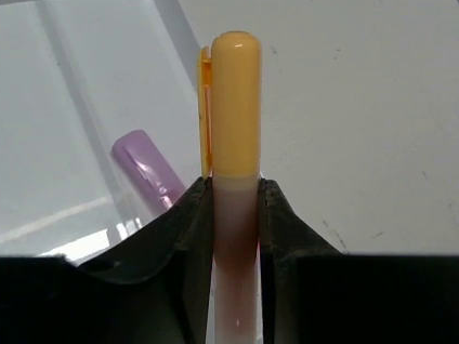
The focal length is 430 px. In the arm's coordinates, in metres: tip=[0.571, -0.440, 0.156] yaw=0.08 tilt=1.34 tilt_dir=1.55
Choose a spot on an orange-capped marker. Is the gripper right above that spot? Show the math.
Orange-capped marker: pixel (236, 120)
Spot straight below the gripper: (237, 188)
Gap right in the picture ~ -0.013 m
Gap up in the picture ~ 0.007 m
Picture right, in the arm's axes = (cos(yaw), sin(yaw)) = (cos(0.08), sin(0.08)) = (0.997, 0.080)
Picture up, in the arm's axes = (-sin(yaw), cos(yaw)) = (-0.080, 0.997)
Move = gap right * picture right + gap up * picture up = -0.013 * (0.997, 0.080) + 0.007 * (-0.080, 0.997) = (-0.014, 0.006) m
Target = tip + move = (0.571, -0.440) + (-0.014, 0.006) = (0.557, -0.434) m
Distance to move = sqrt((-0.014)**2 + 0.006**2) = 0.015 m
Lined up (within 0.02 m)? 0.015 < 0.02, so yes
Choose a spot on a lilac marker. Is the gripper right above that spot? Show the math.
Lilac marker: pixel (147, 167)
Spot straight below the gripper: (237, 188)
Gap right in the picture ~ -0.017 m
Gap up in the picture ~ 0.047 m
Picture right, in the arm's axes = (cos(yaw), sin(yaw)) = (cos(0.08), sin(0.08)) = (0.997, 0.080)
Picture up, in the arm's axes = (-sin(yaw), cos(yaw)) = (-0.080, 0.997)
Move = gap right * picture right + gap up * picture up = -0.017 * (0.997, 0.080) + 0.047 * (-0.080, 0.997) = (-0.021, 0.045) m
Target = tip + move = (0.571, -0.440) + (-0.021, 0.045) = (0.550, -0.395) m
Distance to move = sqrt((-0.021)**2 + 0.045**2) = 0.050 m
Lined up (within 0.02 m)? 0.050 >= 0.02, so no
